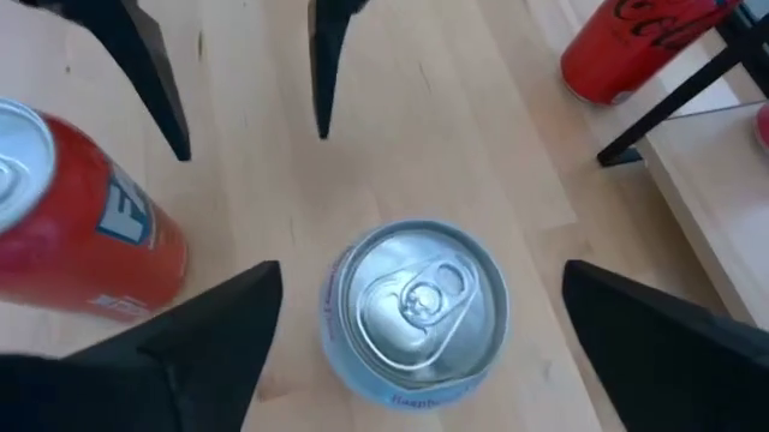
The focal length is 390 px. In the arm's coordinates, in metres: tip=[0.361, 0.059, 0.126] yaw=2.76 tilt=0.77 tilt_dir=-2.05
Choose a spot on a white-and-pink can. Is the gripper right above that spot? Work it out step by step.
White-and-pink can: at (413, 315)
Where the gripper would land: (410, 297)
Offset right in the picture ≈ 0.001 m
Offset up in the picture ≈ -0.005 m
Picture right, in the arm's axes = (cos(yaw), sin(yaw)) = (cos(2.76), sin(2.76)) = (-0.928, 0.372)
Picture up, in the arm's axes = (-sin(yaw), cos(yaw)) = (-0.372, -0.928)
Move = offset right · picture right + offset up · picture up = 0.001 · (-0.928, 0.372) + (-0.005) · (-0.372, -0.928) = (0.001, 0.005) m
Goal = tip + move = (0.361, 0.059) + (0.001, 0.005) = (0.362, 0.064) m
Distance to move = √(0.001² + 0.005²) = 0.005 m
Lined up (within 0.02 m)? 0.005 < 0.02, so yes
